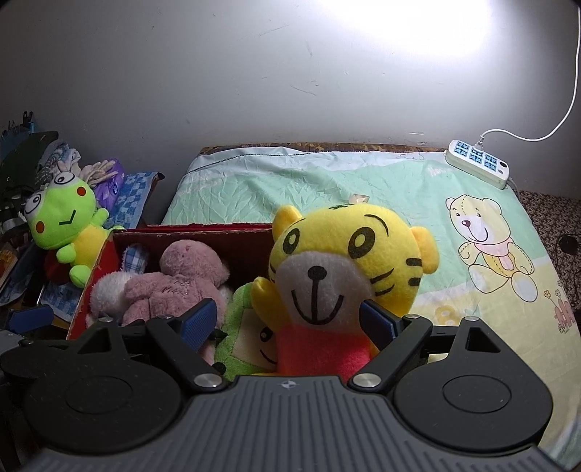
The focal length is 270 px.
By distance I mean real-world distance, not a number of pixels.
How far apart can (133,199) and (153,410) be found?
597mm

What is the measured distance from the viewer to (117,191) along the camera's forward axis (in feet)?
1.780

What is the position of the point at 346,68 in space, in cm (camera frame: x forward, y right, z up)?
(49.0, 12.1, 35.7)

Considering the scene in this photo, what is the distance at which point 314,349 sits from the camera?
0.171 m

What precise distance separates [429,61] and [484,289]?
0.484 meters

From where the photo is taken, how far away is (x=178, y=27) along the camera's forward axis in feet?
1.341

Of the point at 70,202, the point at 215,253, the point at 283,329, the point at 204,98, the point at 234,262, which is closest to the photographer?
the point at 283,329

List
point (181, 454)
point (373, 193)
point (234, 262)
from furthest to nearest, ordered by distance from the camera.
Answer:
1. point (373, 193)
2. point (234, 262)
3. point (181, 454)

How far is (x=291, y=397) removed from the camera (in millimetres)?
52

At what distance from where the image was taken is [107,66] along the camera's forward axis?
44.7cm

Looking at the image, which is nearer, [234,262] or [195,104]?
[234,262]

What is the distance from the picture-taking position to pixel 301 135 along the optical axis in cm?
62.0

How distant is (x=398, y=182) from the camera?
19.85 inches

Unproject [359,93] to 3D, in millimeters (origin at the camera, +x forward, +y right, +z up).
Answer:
(532, 155, 317)

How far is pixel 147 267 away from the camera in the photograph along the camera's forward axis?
0.959ft

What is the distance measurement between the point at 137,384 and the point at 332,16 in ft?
1.973

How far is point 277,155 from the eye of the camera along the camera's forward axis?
1.854ft

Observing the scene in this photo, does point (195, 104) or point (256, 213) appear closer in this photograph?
point (256, 213)

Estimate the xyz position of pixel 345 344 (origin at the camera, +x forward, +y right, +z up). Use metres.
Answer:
(0.164, 0.036, -0.070)

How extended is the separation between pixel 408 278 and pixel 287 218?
119 millimetres

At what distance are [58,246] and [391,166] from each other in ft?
2.146

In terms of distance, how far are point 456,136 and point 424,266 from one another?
0.615 m

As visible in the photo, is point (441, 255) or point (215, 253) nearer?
point (215, 253)
